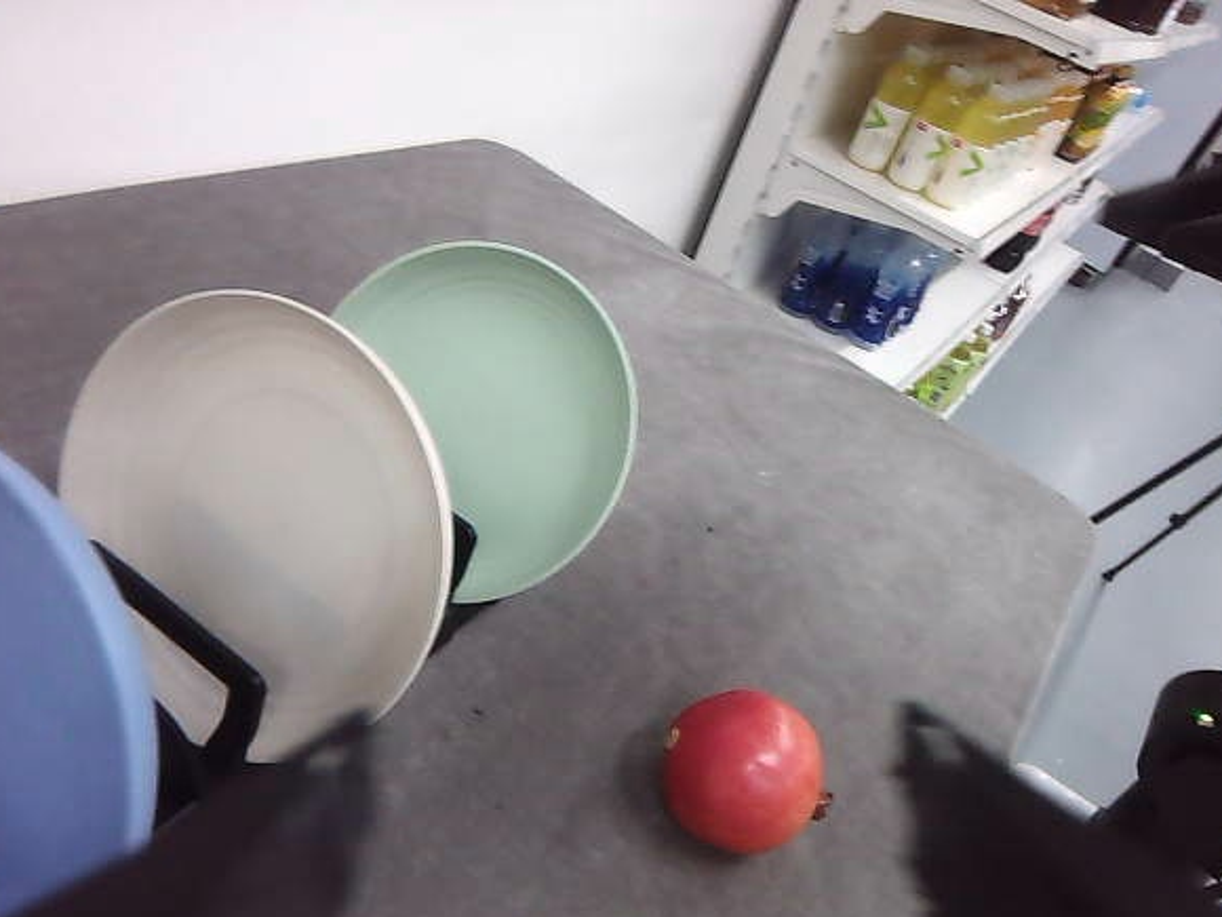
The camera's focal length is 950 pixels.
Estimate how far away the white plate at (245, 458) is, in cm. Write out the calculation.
Physical span ≈ 19.9 cm
Edge pixels: (143, 319), (408, 686)
Apparent span = √((408 − 143)² + (686 − 319)²) = 453 px
Depth = focal length × physical span / apparent span = 950 × 19.9 / 453 = 41.7 cm
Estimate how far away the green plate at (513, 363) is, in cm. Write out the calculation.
Physical span ≈ 19.3 cm
Edge pixels: (442, 245), (574, 555)
Apparent span = √((574 − 442)² + (555 − 245)²) = 337 px
Depth = focal length × physical span / apparent span = 950 × 19.3 / 337 = 54.4 cm
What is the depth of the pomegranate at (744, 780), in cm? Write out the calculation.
Physical span ≈ 7.8 cm
Edge pixels: (722, 692), (762, 850)
Apparent span = √((762 − 722)² + (850 − 692)²) = 163 px
Depth = focal length × physical span / apparent span = 950 × 7.8 / 163 = 45.5 cm
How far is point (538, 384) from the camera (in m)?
0.550
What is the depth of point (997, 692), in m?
0.671
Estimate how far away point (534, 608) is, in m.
0.582
